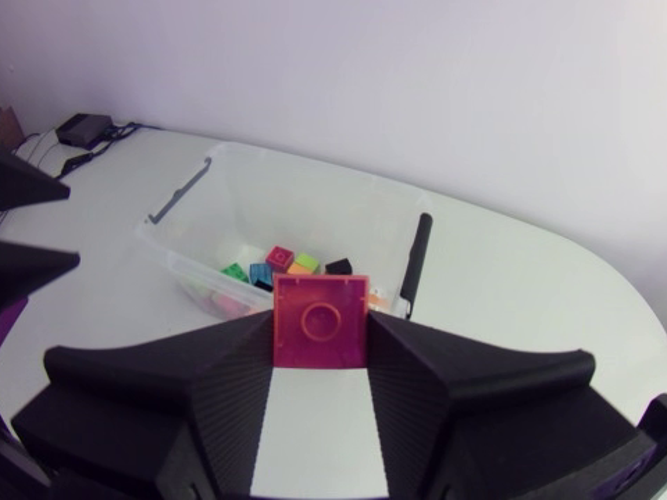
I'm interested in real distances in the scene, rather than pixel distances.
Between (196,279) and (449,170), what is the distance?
0.507 m

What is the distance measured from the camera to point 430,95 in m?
0.481

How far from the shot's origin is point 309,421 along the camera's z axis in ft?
1.115

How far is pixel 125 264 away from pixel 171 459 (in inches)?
21.56

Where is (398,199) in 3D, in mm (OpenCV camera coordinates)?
(73, -56, 346)

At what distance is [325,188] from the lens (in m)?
0.373

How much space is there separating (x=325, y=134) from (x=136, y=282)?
458 mm

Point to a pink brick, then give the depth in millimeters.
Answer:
(320, 318), 101 millimeters

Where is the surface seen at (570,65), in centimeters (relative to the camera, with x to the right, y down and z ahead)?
(38.3, -28.6, 33.2)

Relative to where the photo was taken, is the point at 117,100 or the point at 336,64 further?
the point at 117,100

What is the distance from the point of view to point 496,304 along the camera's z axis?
1.482 ft

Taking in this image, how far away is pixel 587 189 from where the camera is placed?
0.473 m

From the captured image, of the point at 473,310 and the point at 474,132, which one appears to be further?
the point at 474,132

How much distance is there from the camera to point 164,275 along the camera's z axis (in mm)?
456

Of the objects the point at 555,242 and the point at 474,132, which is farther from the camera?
the point at 555,242

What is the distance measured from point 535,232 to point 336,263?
438mm

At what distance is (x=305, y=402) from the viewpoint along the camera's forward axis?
0.356m

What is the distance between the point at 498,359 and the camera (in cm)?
5.1
